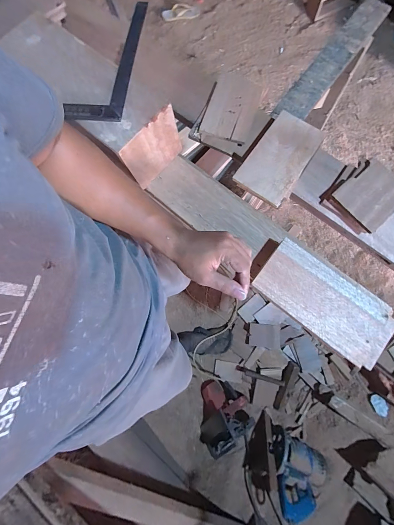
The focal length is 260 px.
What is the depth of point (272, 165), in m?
0.551
